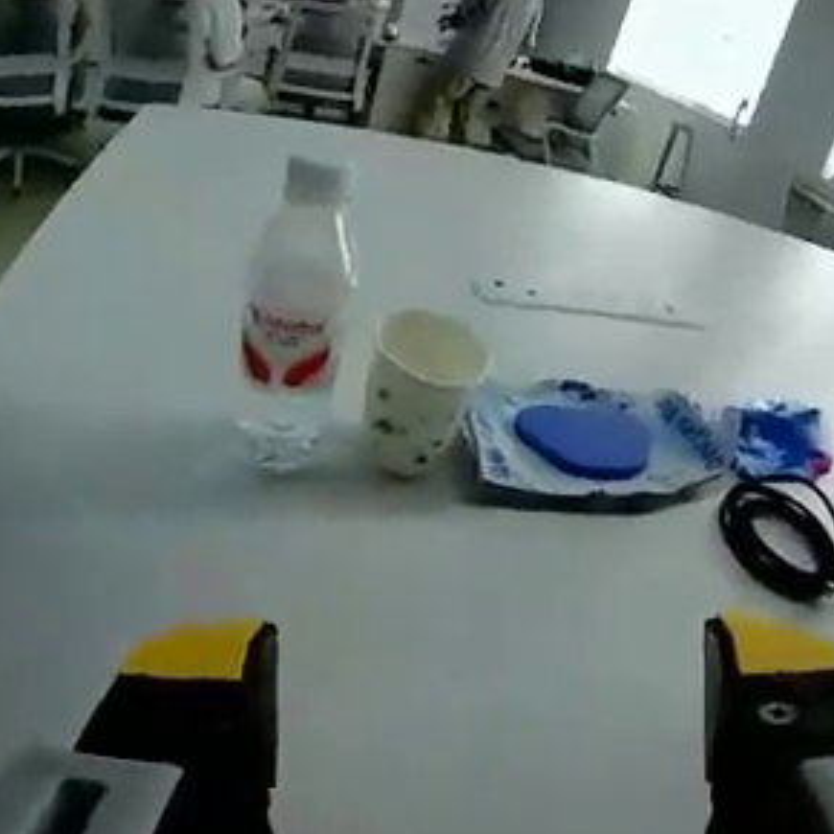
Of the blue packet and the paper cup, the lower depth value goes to the paper cup.
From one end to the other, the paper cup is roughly 10.1 centimetres.
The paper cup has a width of 5.3 centimetres.
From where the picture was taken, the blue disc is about 42.0 centimetres away.
